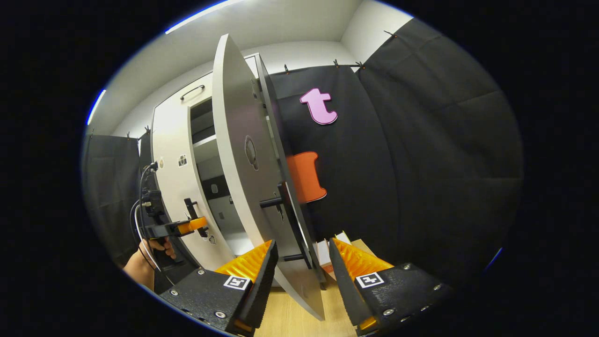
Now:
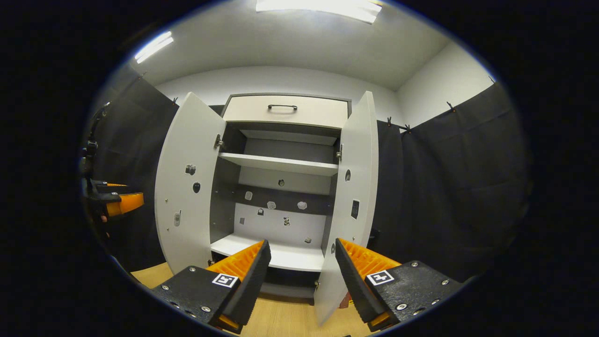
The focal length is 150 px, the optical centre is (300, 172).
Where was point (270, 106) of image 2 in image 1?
[182, 97]
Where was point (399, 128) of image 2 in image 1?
[350, 66]
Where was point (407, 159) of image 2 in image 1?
[372, 94]
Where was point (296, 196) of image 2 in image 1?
hidden
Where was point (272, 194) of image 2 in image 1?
hidden
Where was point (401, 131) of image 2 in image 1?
[355, 69]
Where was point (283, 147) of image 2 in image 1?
hidden
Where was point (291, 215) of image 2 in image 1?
hidden
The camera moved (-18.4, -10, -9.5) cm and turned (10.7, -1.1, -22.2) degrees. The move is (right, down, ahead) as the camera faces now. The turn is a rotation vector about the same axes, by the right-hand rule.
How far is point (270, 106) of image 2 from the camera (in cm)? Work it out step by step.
Match in image 1: (182, 97)
Lens distortion: too large to triangulate
Estimated depth ≈ 54.2 cm
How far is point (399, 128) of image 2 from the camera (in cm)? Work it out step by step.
Match in image 1: (350, 66)
Lens distortion: too large to triangulate
Estimated depth ≈ 105.5 cm
